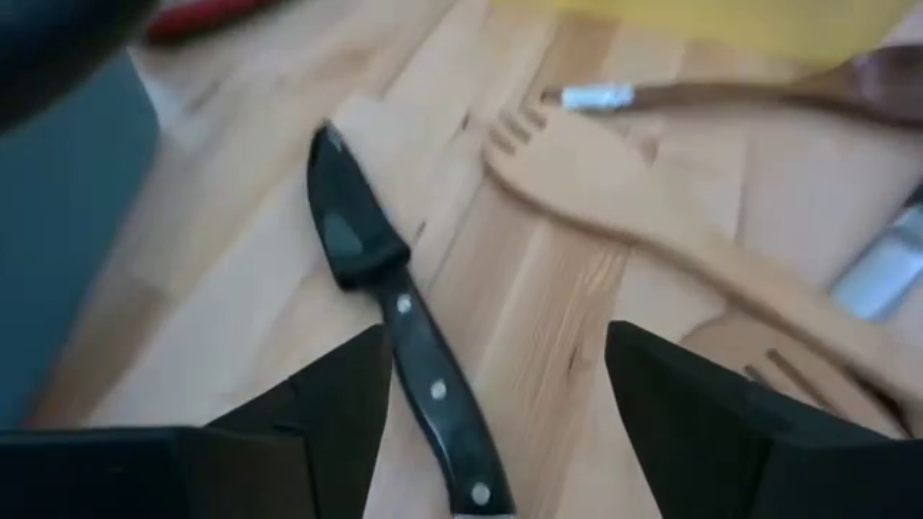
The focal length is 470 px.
Trimming a strip off just one side edge, which side, right or left, would you crop to cut out the black-handled steel knife at (367, 251) but keep the spatula at (558, 159)?
1. left
2. right
1. left
To line the dark wooden spoon at (870, 88) up vertically with the spatula at (558, 159) in the picture, must the dark wooden spoon at (870, 88) slide to the left?
1. no
2. yes
2. yes
If the image is turned a quarter turn clockwise, does the black-handled steel knife at (367, 251) end up lower or higher than the dark wooden spoon at (870, 88)?
1. higher
2. lower
1. higher
Want the yellow bin at (815, 30) closer to the image centre? Push it from which side, left or right?
1. left
2. right
2. right
If you cut the photo in half but wanted to keep the part of the yellow bin at (815, 30), which half would you keep, left or right?
1. right
2. left
1. right
